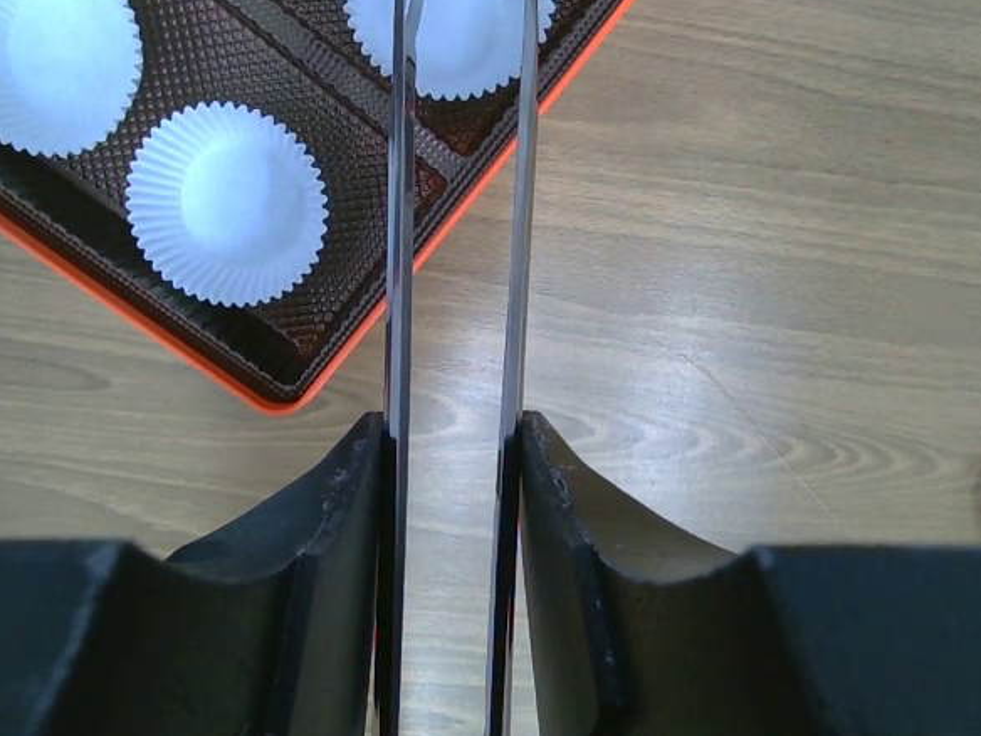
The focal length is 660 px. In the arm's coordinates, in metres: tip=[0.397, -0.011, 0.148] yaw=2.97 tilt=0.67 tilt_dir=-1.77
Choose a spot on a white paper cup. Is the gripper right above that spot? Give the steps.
White paper cup: at (31, 31)
Where the gripper would land: (448, 321)
Gap right in the image ≈ -0.139 m
Gap up in the image ≈ 0.107 m
Image right, in the arm's axes = (cos(yaw), sin(yaw)) = (cos(2.97), sin(2.97)) = (-0.985, 0.171)
Image up, in the arm's axes = (-sin(yaw), cos(yaw)) = (-0.171, -0.985)
Move = gap right · image right + gap up · image up = -0.139 · (-0.985, 0.171) + 0.107 · (-0.171, -0.985) = (0.119, -0.129) m
Target = tip + move = (0.397, -0.011) + (0.119, -0.129) = (0.516, -0.140) m
Length of the move = √(0.119² + (-0.129)²) = 0.176 m
Lined up (within 0.02 m)? 0.176 ≥ 0.02, so no
